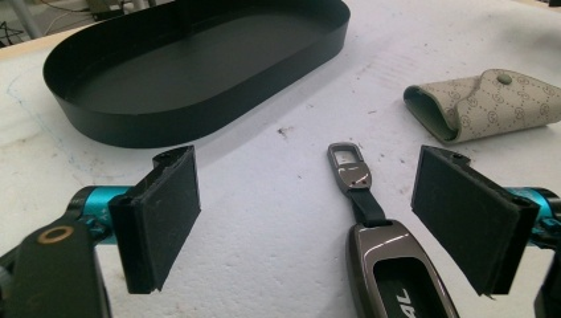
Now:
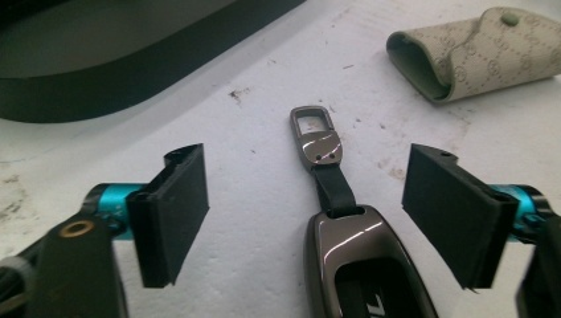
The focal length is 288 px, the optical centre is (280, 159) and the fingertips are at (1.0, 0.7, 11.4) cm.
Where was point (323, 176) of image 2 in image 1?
[357, 197]
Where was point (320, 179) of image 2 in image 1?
[356, 199]
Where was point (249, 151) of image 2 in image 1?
[296, 176]
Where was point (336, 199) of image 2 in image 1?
[370, 213]
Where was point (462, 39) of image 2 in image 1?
[466, 93]
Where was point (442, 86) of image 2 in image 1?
[451, 130]
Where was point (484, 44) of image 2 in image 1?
[484, 98]
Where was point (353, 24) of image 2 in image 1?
[375, 77]
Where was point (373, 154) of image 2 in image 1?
[396, 182]
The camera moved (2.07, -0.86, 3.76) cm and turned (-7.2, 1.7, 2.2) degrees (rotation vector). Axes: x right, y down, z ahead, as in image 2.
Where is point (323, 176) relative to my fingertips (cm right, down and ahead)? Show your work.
Match in image 1: (357, 197)
Lens distortion: small
Corrected for the turn = (357, 197) rotated by (7.2, -1.7, -2.2) degrees = (348, 158)
Disparity in x = 348 - 323 = 25 px
Pixels from centre = 348 - 280 = 68 px
Depth = (focal length × move right - pixels from centre × move ahead) / disparity = (288 × 2.07 - 68 × 3.76) / 25 = (596.16 - 255.68) / 25 = 340.48 / 25 = 13.6 cm
Right of the camera = (x - centre x) × depth / focal length = (323 - 280) × 13.6 / 288 = 2.0 cm
Down from the camera = (y - centre y) × depth / focal length = (176 - 159) × 13.6 / 288 = 0.8 cm
Offset = (right, down, depth) - fingertips = (2.0, 0.8, 13.6) - (1.0, 0.7, 11.4) = (1.0, 0.1, 2.2) cm
Between the fingers? no
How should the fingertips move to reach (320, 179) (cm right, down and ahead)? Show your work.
Match in image 1: (356, 199)
Lens distortion: small
Corrected for the turn = (356, 199) rotated by (7.2, -1.7, -2.2) degrees = (347, 160)
Disparity in x = 347 - 320 = 27 px
Pixels from centre = 347 - 280 = 67 px
Depth = (focal length × move right - pixels from centre × move ahead) / disparity = (288 × 2.07 - 67 × 3.76) / 27 = (596.16 - 251.92) / 27 = 344.24 / 27 = 12.7 cm
Right of the camera = (x - centre x) × depth / focal length = (320 - 280) × 12.7 / 288 = 1.8 cm
Down from the camera = (y - centre y) × depth / focal length = (179 - 159) × 12.7 / 288 = 0.9 cm
Offset = (right, down, depth) - fingertips = (1.8, 0.9, 12.7) - (1.0, 0.7, 11.4) = (0.8, 0.2, 1.3) cm
Between the fingers? maybe
